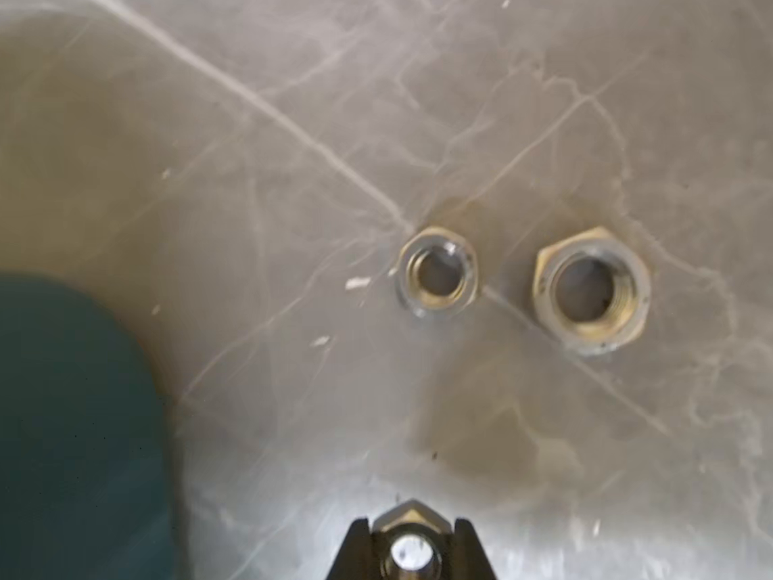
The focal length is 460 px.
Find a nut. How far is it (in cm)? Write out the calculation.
Position in the image: (594, 336)
Opposite edges: (569, 238), (615, 348)
Size in the image = sqrt((615 - 569)^2 + (348 - 238)^2) = 119 px
Physical size ≈ 2.4 cm
Distance from the camera = focal length * physical size / size in the image = 460 * 2.4 / 119 = 9.3 cm
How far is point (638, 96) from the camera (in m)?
0.106
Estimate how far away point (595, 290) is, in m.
0.107
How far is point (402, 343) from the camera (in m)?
0.117
